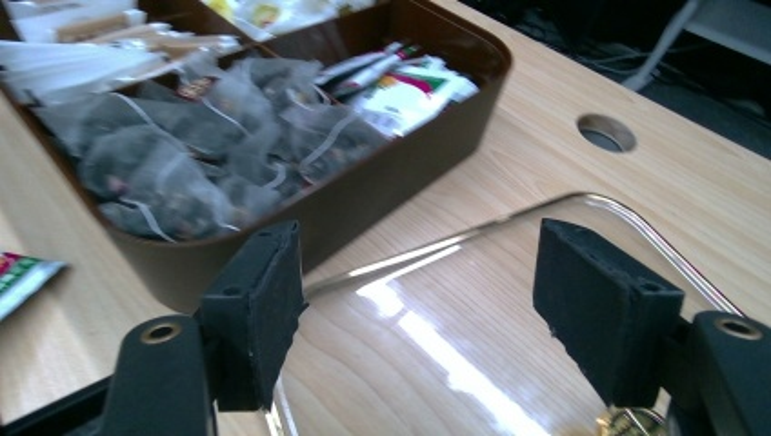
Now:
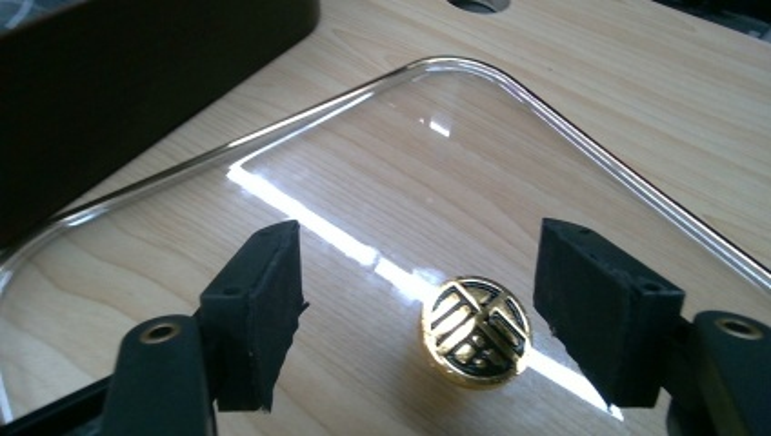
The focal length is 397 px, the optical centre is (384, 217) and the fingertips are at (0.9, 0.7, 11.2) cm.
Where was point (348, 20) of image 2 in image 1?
[503, 144]
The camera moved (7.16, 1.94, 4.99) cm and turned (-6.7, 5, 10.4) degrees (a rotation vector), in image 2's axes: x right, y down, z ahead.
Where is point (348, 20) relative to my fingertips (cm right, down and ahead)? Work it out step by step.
Same point in image 1: (503, 144)
Lens distortion: small
With the camera's turn undone = (503, 144) rotated by (6.7, -5, -10.4) degrees = (450, 79)
Parallax in x = 450 - 348 = 102 px
Pixels from centre = 450 - 384 = 66 px
Depth = (focal length · move right - pixels from centre · move ahead) / parallax = (397 · 7.16 - 66 · 4.99) / 102 = (2842.52 - 329.34) / 102 = 2513.18 / 102 = 24.6 cm
Right of the camera = (x - centre x) · depth / focal length = (348 - 384) · 24.6 / 397 = -2.2 cm
Down from the camera = (y - centre y) · depth / focal length = (20 - 217) · 24.6 / 397 = -12.2 cm
Offset = (right, down, depth) - fingertips = (-2.2, -12.2, 24.6) - (0.9, 0.7, 11.2) = (-3.1, -12.9, 13.4) cm
Between the fingers? no
